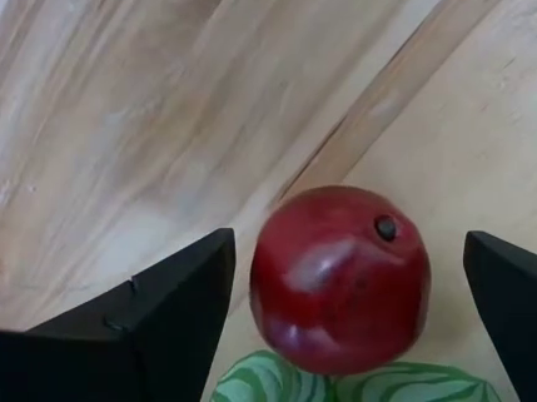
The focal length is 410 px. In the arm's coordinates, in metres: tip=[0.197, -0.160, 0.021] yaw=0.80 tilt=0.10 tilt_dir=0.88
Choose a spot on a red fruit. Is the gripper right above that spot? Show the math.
Red fruit: at (338, 279)
Where the gripper would land: (347, 250)
Offset right in the picture: about -0.006 m
Offset up in the picture: about 0.003 m
Picture right, in the arm's axes = (cos(yaw), sin(yaw)) = (cos(0.80), sin(0.80)) = (0.697, 0.717)
Picture up, in the arm's axes = (-sin(yaw), cos(yaw)) = (-0.717, 0.697)
Move = offset right * picture right + offset up * picture up = -0.006 * (0.697, 0.717) + 0.003 * (-0.717, 0.697) = (-0.006, -0.002) m
Target = tip + move = (0.197, -0.160) + (-0.006, -0.002) = (0.191, -0.162) m
Length of the move = sqrt((-0.006)^2 + (-0.002)^2) = 0.006 m
Lined up (within 0.02 m)? 0.006 < 0.02, so yes
